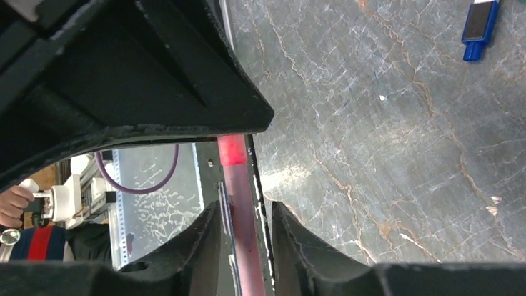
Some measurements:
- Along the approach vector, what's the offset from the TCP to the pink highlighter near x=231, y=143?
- about 0.016 m
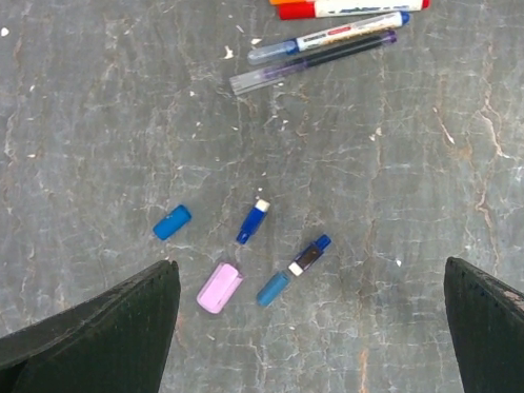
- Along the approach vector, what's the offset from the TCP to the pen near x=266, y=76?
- about 0.245 m
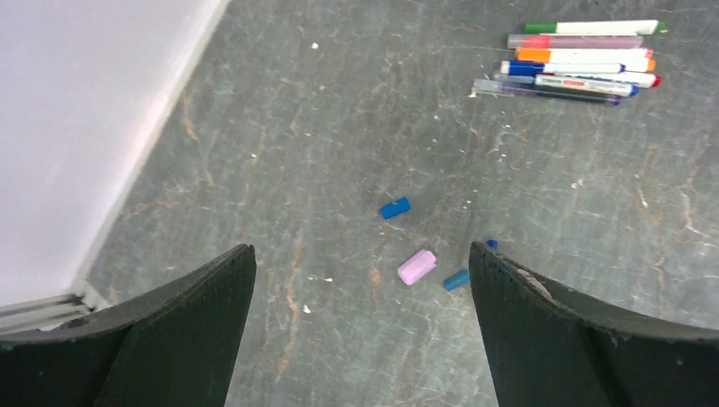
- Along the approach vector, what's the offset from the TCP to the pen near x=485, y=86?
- about 0.266 m
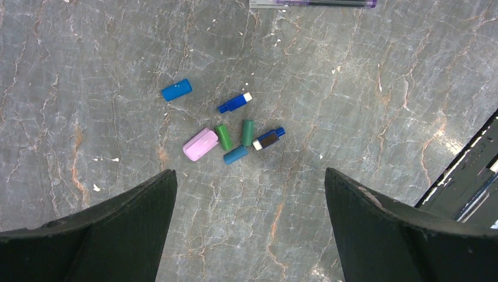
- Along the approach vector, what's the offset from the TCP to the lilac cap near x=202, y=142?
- about 0.107 m
